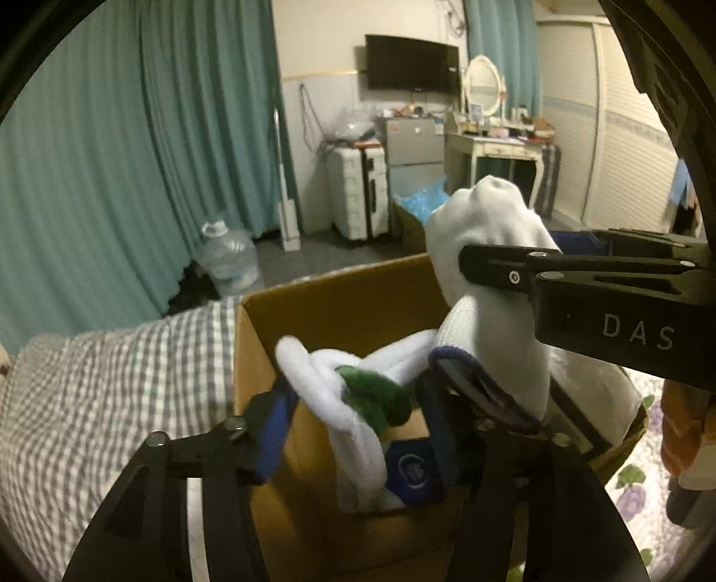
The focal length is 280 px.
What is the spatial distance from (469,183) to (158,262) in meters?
1.96

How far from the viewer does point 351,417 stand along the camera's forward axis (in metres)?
0.09

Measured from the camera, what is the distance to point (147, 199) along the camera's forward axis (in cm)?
113.9

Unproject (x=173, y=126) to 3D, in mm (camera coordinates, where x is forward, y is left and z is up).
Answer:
(1187, 1128, 1085)

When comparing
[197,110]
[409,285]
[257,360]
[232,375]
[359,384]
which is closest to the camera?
[359,384]

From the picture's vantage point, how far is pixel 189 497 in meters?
0.14

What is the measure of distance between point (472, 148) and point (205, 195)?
1745mm

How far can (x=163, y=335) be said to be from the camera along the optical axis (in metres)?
0.28

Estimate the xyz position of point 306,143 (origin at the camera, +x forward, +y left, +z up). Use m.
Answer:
(1.528, 0.303, 0.999)

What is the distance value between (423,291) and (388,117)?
145.2 centimetres

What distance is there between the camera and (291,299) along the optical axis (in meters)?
0.18

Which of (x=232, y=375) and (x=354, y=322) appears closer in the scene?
(x=354, y=322)

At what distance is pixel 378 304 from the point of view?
19.7cm

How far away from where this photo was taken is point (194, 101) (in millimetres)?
1161

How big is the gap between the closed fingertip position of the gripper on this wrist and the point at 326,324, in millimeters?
71

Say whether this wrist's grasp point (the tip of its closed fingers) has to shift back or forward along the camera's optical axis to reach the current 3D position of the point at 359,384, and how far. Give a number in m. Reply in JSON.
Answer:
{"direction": "back", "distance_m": 0.035}

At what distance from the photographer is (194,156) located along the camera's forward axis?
4.497 feet

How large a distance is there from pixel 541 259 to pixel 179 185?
1.94 meters

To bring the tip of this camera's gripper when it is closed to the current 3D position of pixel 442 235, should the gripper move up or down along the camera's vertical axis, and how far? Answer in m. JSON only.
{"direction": "up", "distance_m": 0.065}

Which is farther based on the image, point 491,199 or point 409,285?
point 409,285

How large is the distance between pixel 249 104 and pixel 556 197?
8.170 ft

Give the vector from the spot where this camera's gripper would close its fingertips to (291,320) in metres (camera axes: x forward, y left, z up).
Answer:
(0.056, 0.043, 0.021)

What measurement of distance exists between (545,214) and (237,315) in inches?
97.88

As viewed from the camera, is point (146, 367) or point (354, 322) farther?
point (146, 367)

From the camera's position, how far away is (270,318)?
0.18 metres

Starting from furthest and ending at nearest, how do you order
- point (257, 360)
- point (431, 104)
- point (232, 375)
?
point (431, 104) → point (232, 375) → point (257, 360)

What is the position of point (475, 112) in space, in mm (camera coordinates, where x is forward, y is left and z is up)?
(1487, -864, 1343)
